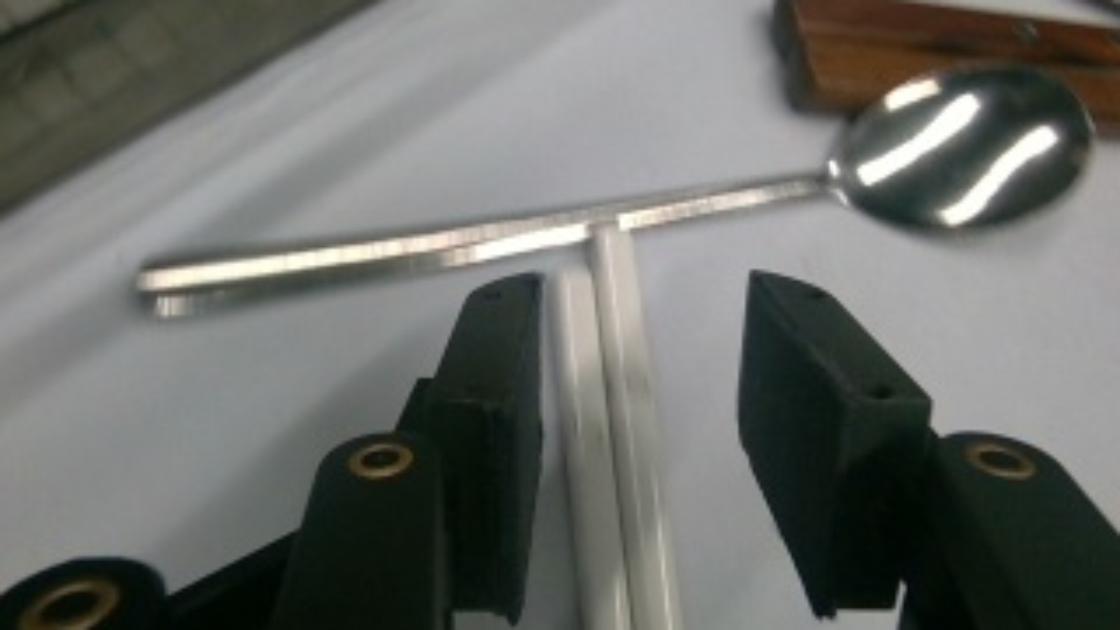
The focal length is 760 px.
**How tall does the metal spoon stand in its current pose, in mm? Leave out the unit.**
20

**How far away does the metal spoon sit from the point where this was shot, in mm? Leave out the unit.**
156

